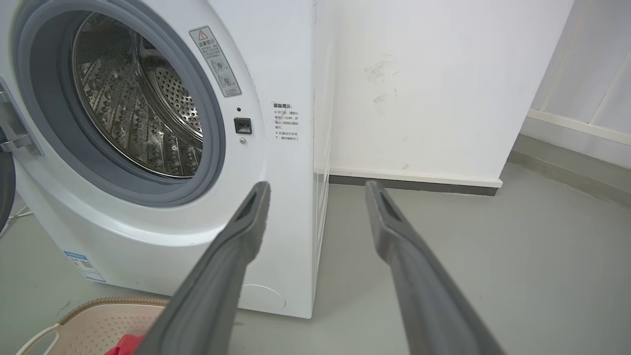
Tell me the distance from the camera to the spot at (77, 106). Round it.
Somewhere near 44cm.
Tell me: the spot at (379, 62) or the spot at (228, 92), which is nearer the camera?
The spot at (228, 92), it seems.
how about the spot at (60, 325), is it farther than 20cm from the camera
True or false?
true
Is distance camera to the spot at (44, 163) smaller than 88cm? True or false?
true
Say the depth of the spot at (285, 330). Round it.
Estimated at 56cm.
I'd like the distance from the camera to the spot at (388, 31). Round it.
Roughly 74cm.
